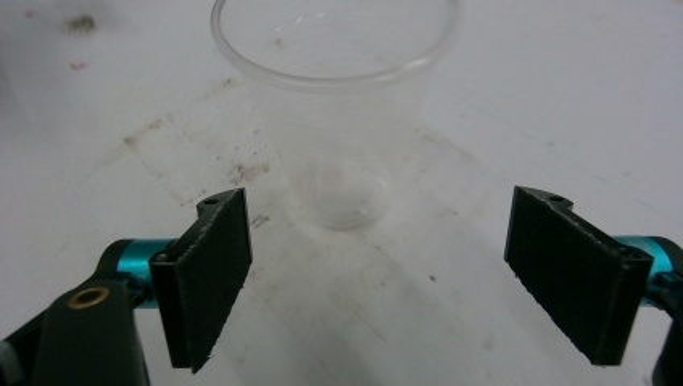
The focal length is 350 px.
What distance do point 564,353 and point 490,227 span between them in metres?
0.06

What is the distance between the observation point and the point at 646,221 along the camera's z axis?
16.0cm

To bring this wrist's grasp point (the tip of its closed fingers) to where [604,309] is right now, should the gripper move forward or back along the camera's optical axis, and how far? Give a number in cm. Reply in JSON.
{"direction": "back", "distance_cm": 4.5}

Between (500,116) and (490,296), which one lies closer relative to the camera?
(490,296)

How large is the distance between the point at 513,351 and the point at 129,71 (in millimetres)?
272

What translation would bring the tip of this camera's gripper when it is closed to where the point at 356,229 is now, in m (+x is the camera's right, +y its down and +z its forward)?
(-0.001, 0.008, 0.050)

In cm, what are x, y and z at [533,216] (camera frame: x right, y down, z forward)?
(5.0, 0.6, 8.9)

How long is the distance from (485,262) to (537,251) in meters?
0.07

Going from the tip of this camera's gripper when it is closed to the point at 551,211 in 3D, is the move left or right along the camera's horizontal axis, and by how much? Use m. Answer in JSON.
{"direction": "right", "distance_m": 0.041}

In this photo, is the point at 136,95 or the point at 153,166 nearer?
the point at 153,166

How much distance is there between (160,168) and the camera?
187mm

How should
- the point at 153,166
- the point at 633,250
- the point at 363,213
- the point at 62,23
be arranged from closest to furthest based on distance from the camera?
the point at 633,250, the point at 363,213, the point at 153,166, the point at 62,23

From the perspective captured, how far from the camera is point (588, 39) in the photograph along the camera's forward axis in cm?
23.7

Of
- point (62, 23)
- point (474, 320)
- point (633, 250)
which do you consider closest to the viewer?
point (633, 250)

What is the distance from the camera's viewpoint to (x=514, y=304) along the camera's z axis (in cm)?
14.1

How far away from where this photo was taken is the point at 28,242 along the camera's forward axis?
0.16 metres

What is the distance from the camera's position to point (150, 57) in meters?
0.24

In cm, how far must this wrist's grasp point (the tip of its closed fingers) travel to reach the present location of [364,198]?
6.0

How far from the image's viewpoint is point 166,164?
18.7cm

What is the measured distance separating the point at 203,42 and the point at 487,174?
21.2cm

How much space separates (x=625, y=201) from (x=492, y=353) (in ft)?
0.34

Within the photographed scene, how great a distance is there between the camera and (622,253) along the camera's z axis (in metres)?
0.07

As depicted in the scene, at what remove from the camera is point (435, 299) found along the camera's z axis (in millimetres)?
144

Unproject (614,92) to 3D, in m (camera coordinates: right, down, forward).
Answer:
(0.165, -0.061, 0.208)

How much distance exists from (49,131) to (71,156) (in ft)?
0.10

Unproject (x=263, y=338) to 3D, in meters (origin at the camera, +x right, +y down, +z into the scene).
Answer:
(-0.030, 0.057, 0.137)

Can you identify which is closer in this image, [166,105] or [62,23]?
[166,105]
